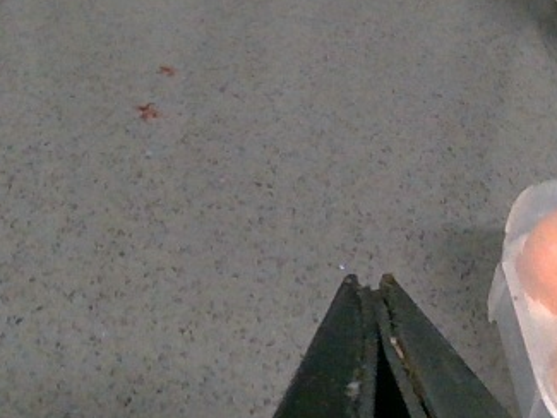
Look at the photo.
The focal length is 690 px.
which of pixel 115,197 and pixel 515,336 does the camera see from farther away
a) pixel 115,197
b) pixel 515,336
a) pixel 115,197
How far is pixel 425,144 from me, looking through this camera?
a) 0.630 metres
b) 0.120 metres
c) 0.363 metres
d) 0.209 metres
c) 0.363 metres
If I'm looking through this camera, how far away is pixel 533,336?
a) 0.328 metres
b) 0.093 metres
c) 0.215 metres
d) 0.141 metres
c) 0.215 metres
Checking: how far is pixel 455,88 from my camera right now?
a) 0.415 metres
b) 0.751 metres
a) 0.415 metres
Estimate the camera's range to pixel 218,300.
a) 0.560 metres
b) 0.269 metres
b) 0.269 metres
